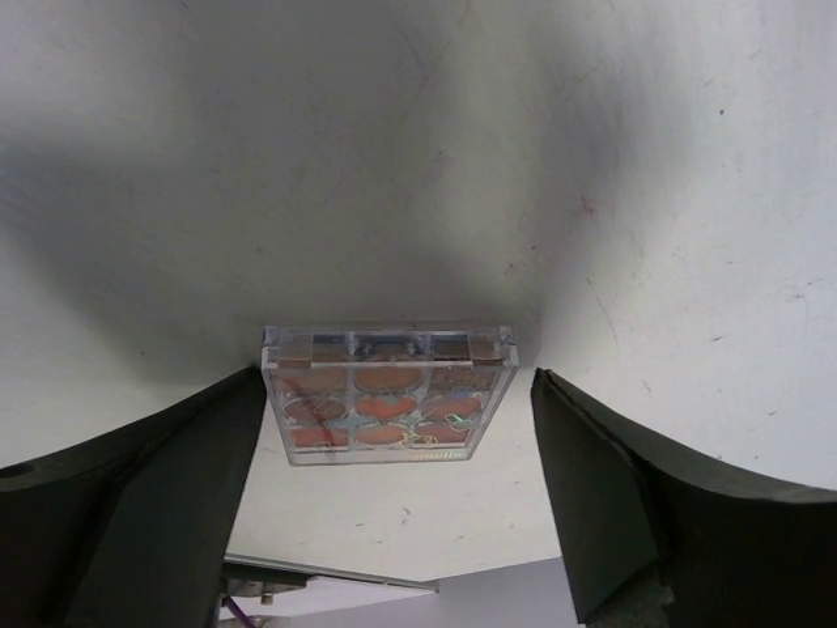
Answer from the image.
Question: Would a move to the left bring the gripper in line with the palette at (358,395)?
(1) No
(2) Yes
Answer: 2

